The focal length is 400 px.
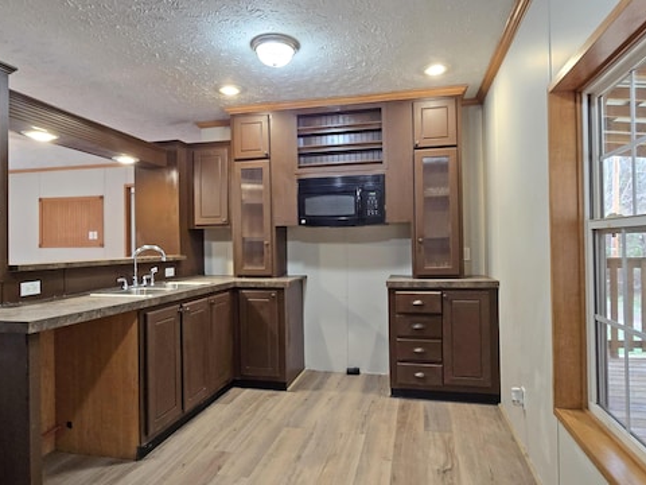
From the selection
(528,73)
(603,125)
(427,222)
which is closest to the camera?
(603,125)

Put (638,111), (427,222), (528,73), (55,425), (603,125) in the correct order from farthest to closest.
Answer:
(427,222) → (55,425) → (528,73) → (603,125) → (638,111)

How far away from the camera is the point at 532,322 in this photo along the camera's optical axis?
1993 mm

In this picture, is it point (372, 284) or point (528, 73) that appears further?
point (372, 284)

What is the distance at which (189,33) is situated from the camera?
90.4 inches

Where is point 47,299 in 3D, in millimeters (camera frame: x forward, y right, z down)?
(2361, -1616, 336)

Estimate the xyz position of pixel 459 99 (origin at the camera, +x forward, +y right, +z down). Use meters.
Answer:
(3.21, 1.11, -1.16)

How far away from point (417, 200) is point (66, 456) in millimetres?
2921

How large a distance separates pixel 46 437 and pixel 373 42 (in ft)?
9.98

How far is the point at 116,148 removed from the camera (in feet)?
10.4

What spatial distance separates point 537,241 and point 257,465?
1.87 m

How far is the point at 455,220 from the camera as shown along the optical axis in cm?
320

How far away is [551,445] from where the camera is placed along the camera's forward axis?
5.80ft

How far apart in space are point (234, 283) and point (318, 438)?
4.78 ft

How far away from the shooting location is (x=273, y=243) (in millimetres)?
3563

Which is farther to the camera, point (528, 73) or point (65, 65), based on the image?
point (65, 65)

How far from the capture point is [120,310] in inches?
82.3

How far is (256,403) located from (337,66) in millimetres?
2545

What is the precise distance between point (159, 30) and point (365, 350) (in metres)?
2.96

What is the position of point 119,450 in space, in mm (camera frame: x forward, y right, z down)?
(2296, -1166, 1190)

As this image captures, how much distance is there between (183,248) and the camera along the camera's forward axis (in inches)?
151

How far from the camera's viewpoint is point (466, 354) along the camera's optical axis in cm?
300
